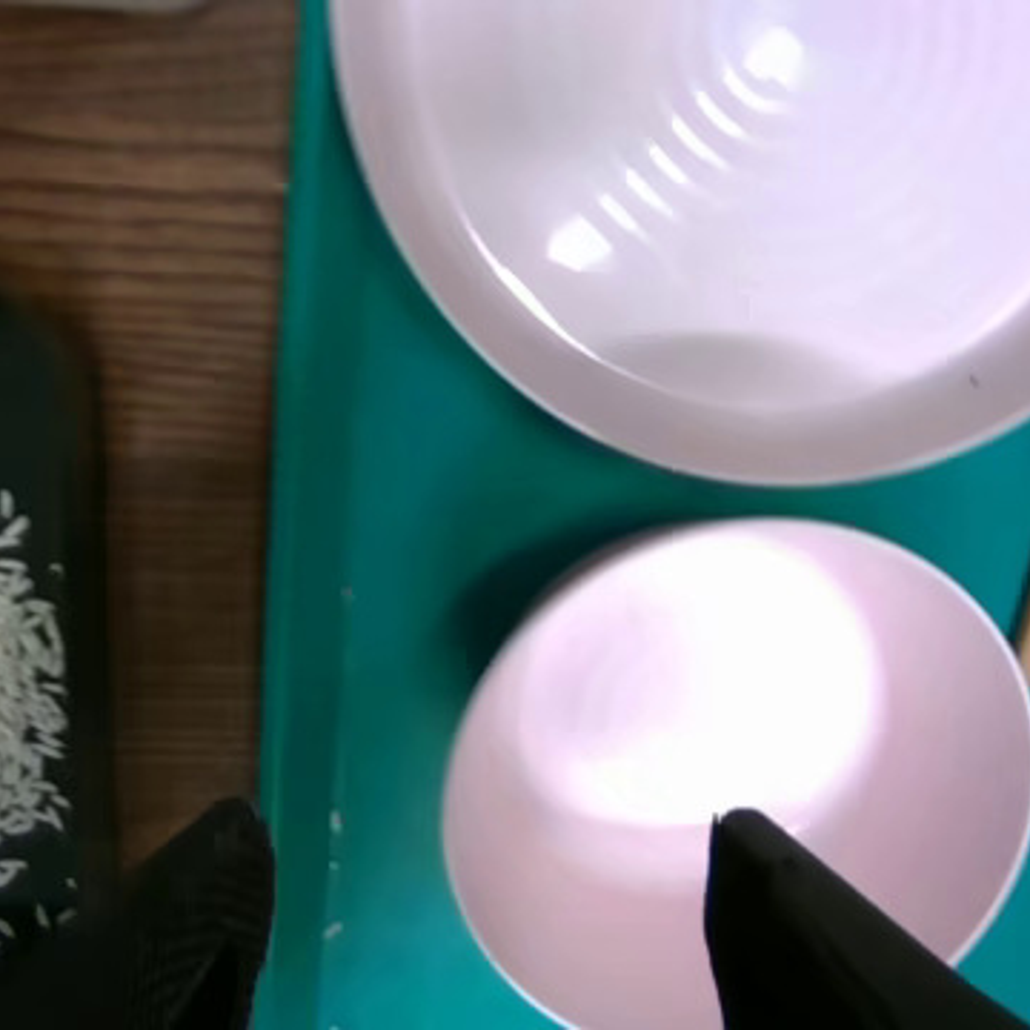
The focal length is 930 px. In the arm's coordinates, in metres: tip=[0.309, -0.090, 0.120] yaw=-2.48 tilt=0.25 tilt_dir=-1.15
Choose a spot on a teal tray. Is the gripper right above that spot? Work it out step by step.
Teal tray: pixel (447, 499)
Going straight down, the gripper lands at: (455, 551)
Gap right in the picture ≈ -0.002 m
Gap up in the picture ≈ 0.013 m
Picture right, in the arm's axes = (cos(yaw), sin(yaw)) = (cos(-2.48), sin(-2.48)) = (-0.789, -0.614)
Picture up, in the arm's axes = (-sin(yaw), cos(yaw)) = (0.614, -0.789)
Move = gap right * picture right + gap up * picture up = -0.002 * (-0.789, -0.614) + 0.013 * (0.614, -0.789) = (0.010, -0.009) m
Target = tip + move = (0.309, -0.090) + (0.010, -0.009) = (0.319, -0.099) m
Distance to move = sqrt(0.010^2 + (-0.009)^2) = 0.013 m
Lined up (within 0.02 m)? 0.013 < 0.02, so yes
